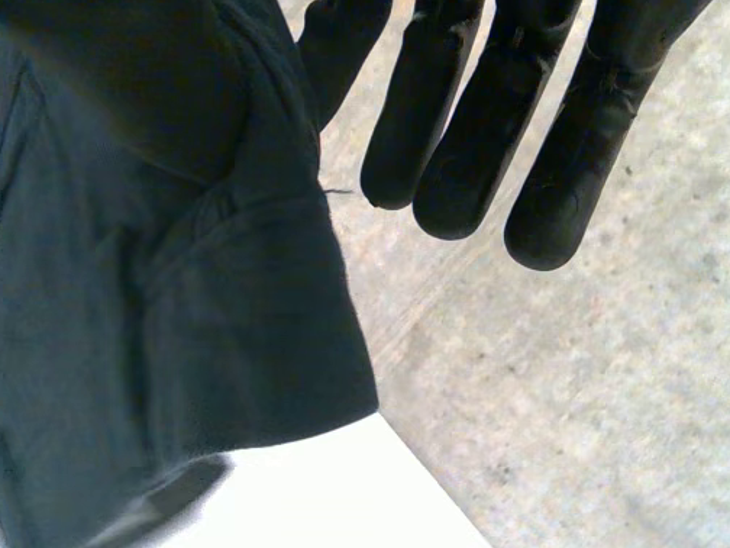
[request] Is point <430, 535> farther from the camera than point <442, 455>, or is it the other way around?
[reply] point <442, 455>
[request] Find the distance between point <629, 337> and the camera. No need to be exact.
[reply] 623 mm
[request] Please give distance of point <430, 535> from point <617, 239>. No need to be exact.
[reply] 382 mm
[request] Could you estimate how far point <617, 239> is from the camera? No need to be exact.
[reply] 633 mm
[request] How far does point <627, 344> lie from the point of view of this shot? No need to be exact.
[reply] 623 mm
[request] What distance is point <552, 347> from the camera at? No need to be exact.
[reply] 660 mm
[request] how far apart point <629, 337> and point <442, 455>
No need to be exact.
[reply] 265 mm
